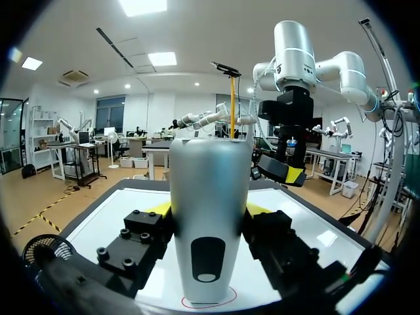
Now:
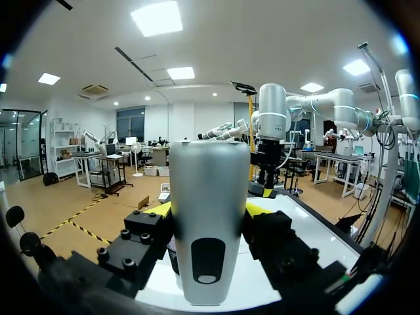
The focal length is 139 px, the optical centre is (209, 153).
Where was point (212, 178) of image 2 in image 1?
moved
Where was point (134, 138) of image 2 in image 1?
[113, 129]
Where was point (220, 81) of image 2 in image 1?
[203, 69]
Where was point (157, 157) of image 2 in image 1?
[134, 147]
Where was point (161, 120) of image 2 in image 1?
[140, 110]
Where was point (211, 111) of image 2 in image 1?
[192, 102]
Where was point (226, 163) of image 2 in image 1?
moved
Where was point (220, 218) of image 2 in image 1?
moved
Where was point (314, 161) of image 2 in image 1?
hidden
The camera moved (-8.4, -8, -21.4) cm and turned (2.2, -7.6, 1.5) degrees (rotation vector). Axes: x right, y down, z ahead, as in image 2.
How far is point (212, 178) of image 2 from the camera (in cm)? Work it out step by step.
Match in image 1: it moved, so can't triangulate
Estimated depth ≈ 7.5 cm
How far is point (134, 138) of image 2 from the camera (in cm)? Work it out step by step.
Match in image 1: (113, 129)
Lens distortion: too large to triangulate
Estimated depth ≈ 517.1 cm
